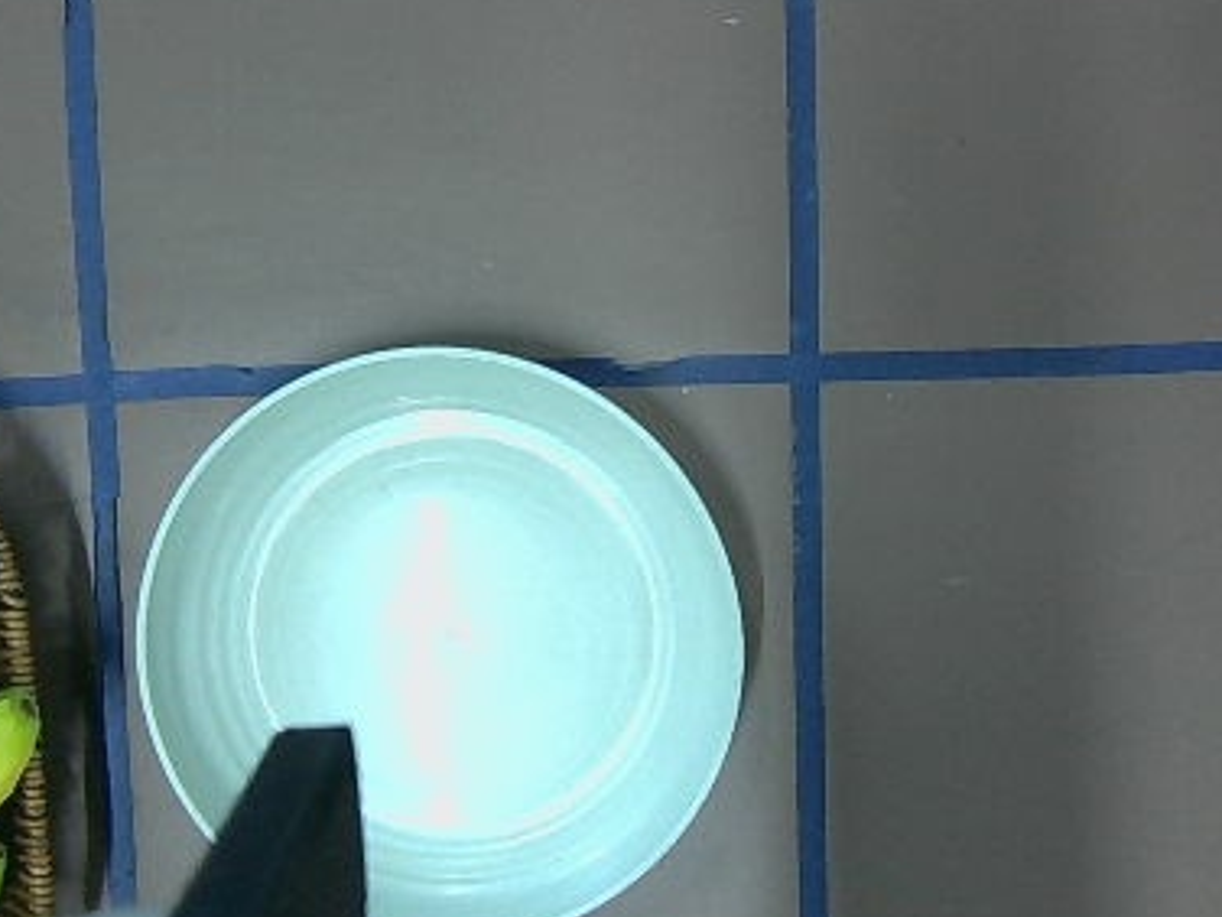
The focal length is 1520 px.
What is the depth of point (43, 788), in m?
0.49
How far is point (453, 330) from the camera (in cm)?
51.2
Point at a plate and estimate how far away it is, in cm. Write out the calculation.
Position in the image: (437, 554)
Endpoints: (187, 481), (702, 798)
Apparent size = √((702 − 187)² + (798 − 481)²) = 605 px
Actual size ≈ 19.7 cm
Depth = focal length × actual size / apparent size = 1520 × 19.7 / 605 = 49.5 cm
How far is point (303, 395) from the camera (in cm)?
49.2
